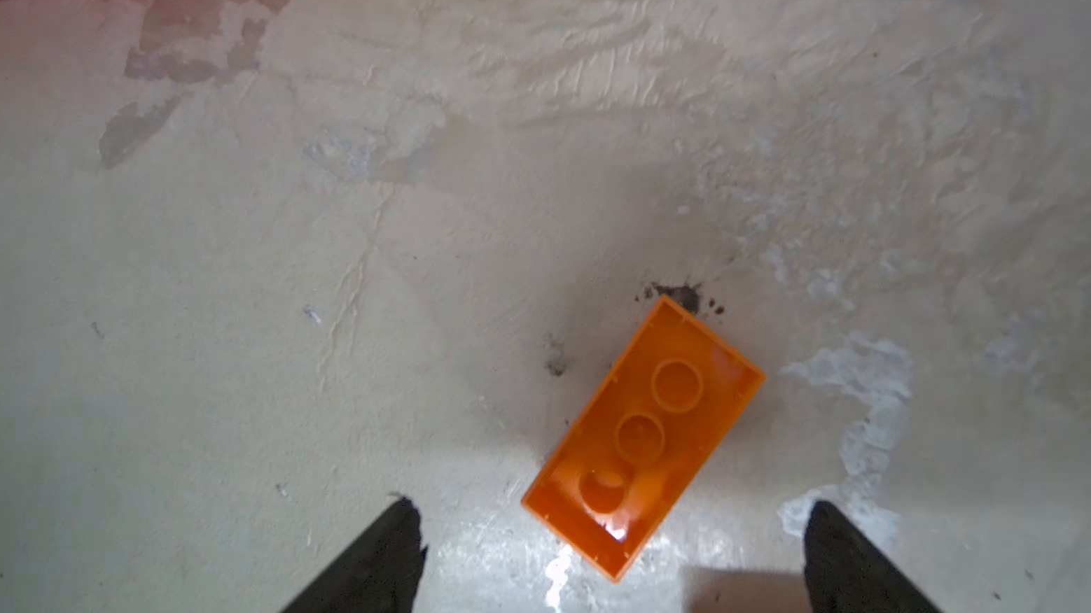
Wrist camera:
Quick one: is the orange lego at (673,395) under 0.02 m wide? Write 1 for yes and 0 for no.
0
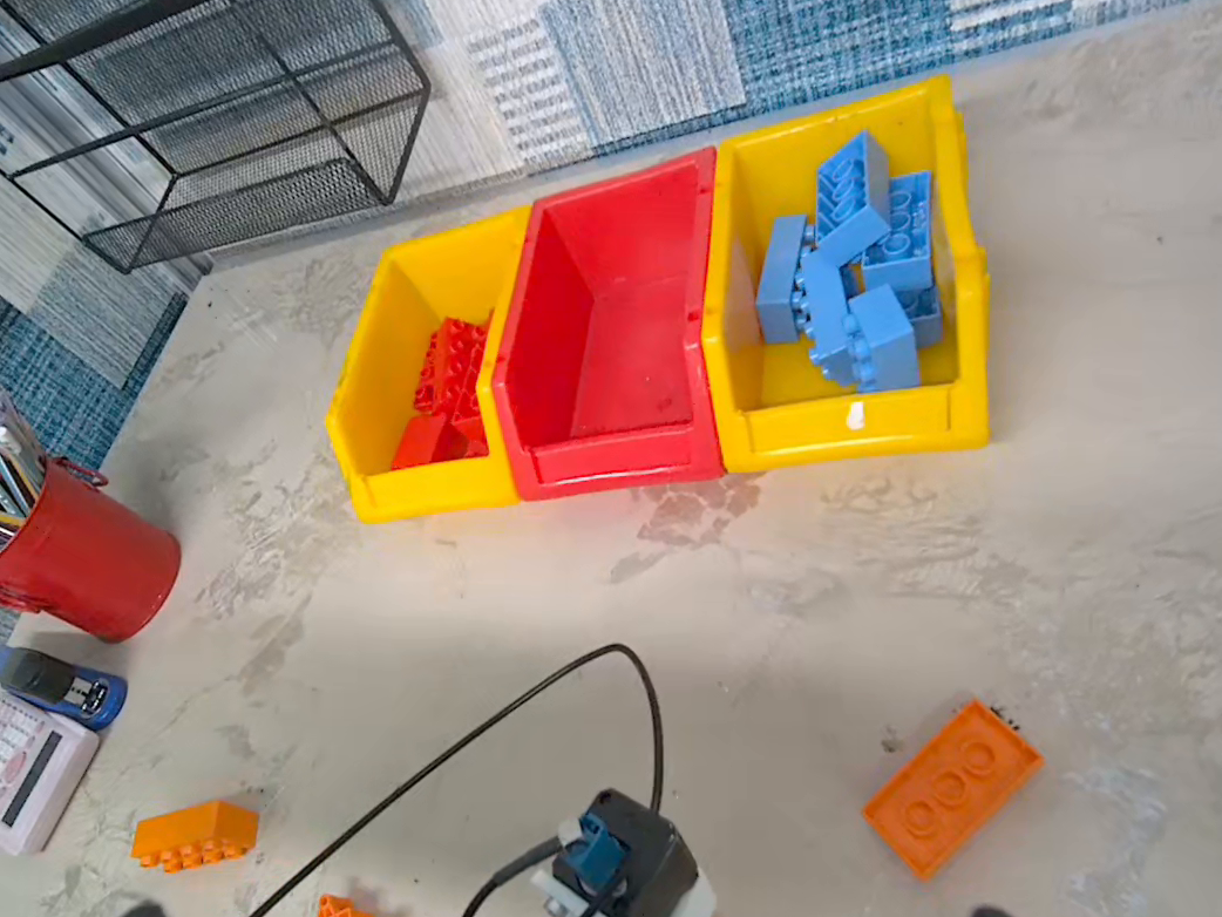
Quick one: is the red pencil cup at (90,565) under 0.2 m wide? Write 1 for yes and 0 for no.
1
